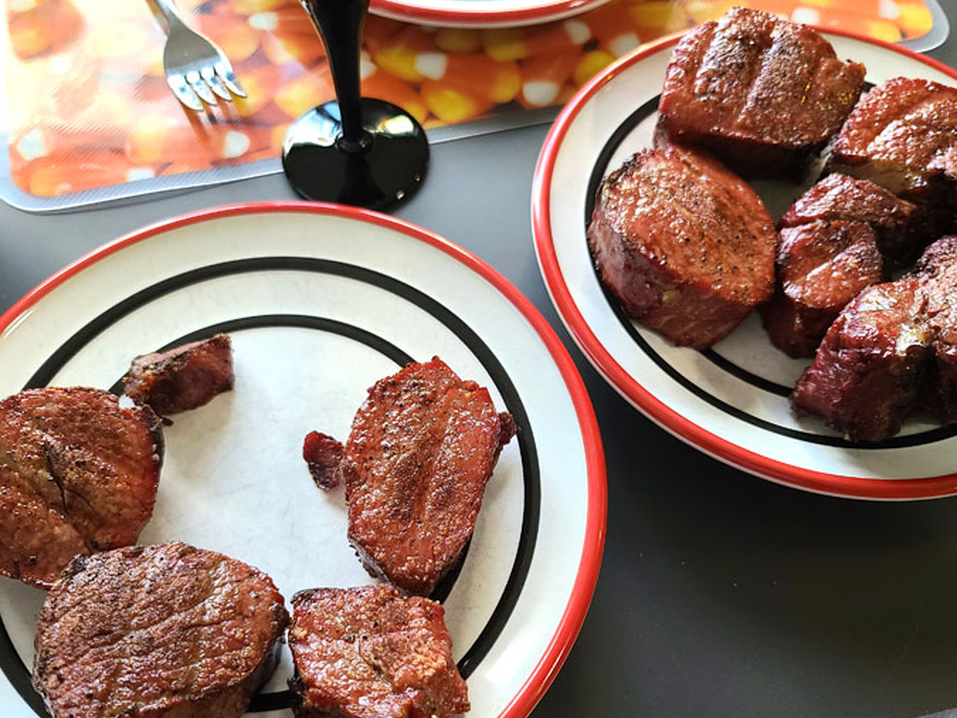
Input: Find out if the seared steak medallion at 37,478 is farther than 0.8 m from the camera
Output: no
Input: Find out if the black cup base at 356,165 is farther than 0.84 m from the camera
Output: no
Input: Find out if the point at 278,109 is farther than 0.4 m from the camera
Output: yes
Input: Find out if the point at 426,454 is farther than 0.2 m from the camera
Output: yes
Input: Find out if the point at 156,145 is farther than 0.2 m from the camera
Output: yes
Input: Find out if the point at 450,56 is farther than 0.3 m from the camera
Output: yes
